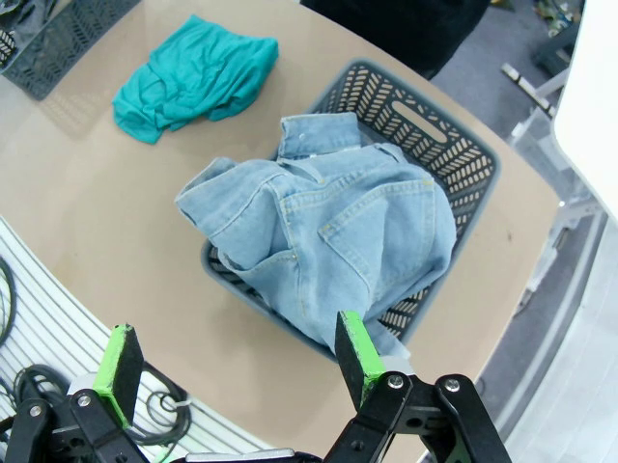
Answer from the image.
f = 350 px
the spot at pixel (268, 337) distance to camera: 45 cm.
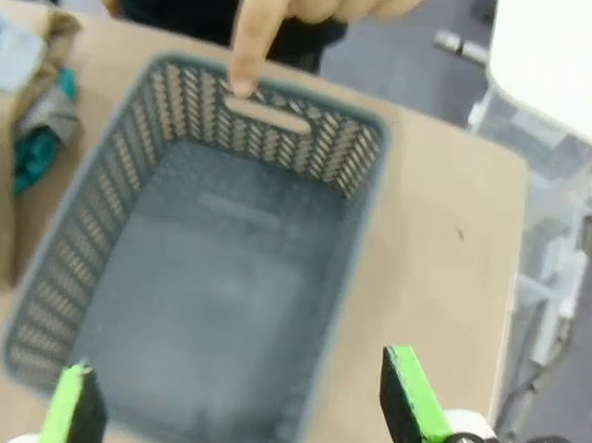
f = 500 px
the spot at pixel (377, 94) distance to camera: 171 cm.
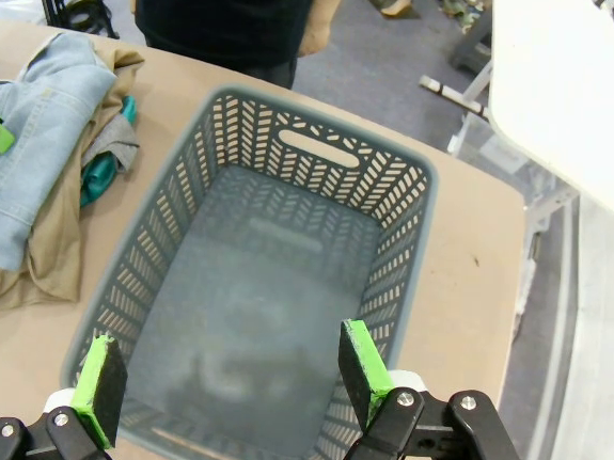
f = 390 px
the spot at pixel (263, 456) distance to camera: 31 cm.
